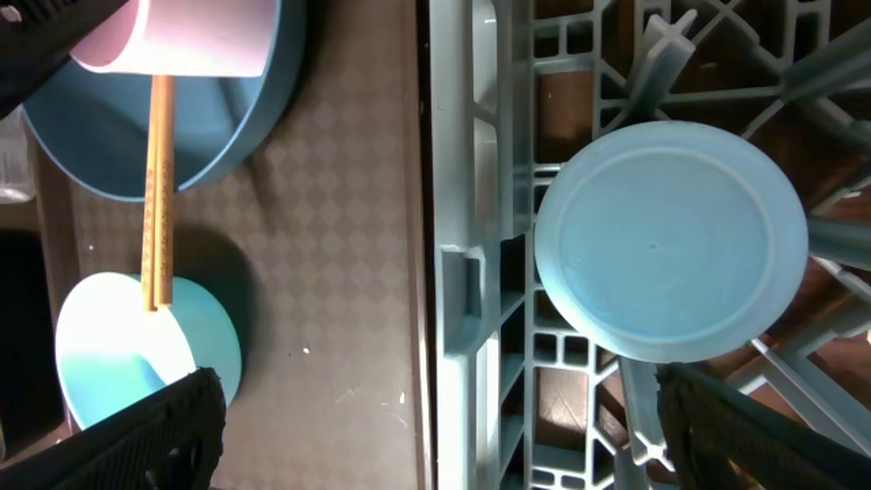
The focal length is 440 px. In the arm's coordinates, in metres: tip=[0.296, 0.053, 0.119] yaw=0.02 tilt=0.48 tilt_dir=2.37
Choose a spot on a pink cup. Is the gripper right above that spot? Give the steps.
Pink cup: at (185, 38)
Where the gripper would land: (474, 350)
Gap right in the picture ≈ -0.132 m
Gap up in the picture ≈ 0.111 m
Picture right, in the arm's axes = (cos(yaw), sin(yaw)) = (cos(0.02), sin(0.02)) = (1.000, 0.020)
Picture up, in the arm's axes = (-sin(yaw), cos(yaw)) = (-0.020, 1.000)
Move = gap right × picture right + gap up × picture up = -0.132 × (1.000, 0.020) + 0.111 × (-0.020, 1.000) = (-0.134, 0.108) m
New position = tip + move = (0.296, 0.053) + (-0.134, 0.108) = (0.162, 0.161) m
Distance to move = √((-0.134)² + 0.108²) = 0.172 m
Lined up (within 0.02 m)? 0.172 ≥ 0.02, so no
